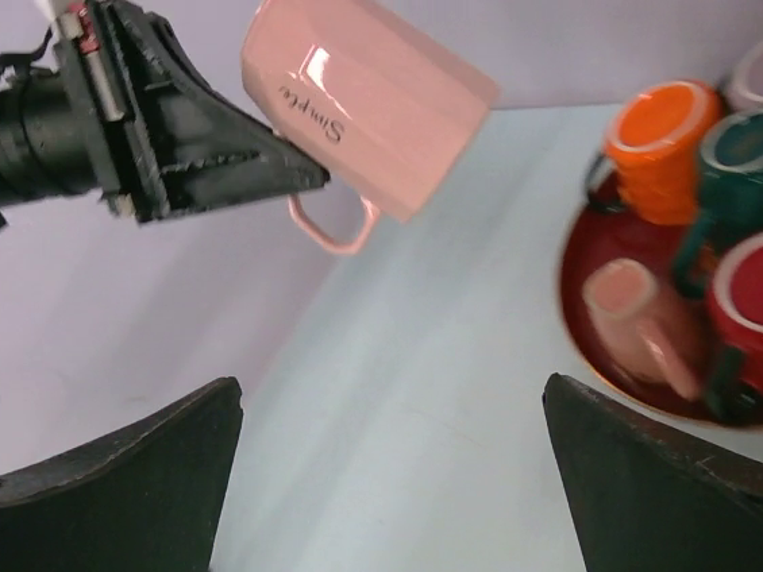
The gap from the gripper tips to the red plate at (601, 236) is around 41 cm.
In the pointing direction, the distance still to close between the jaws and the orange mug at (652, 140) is 28 cm.
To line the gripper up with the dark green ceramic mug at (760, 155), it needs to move 22 cm right.
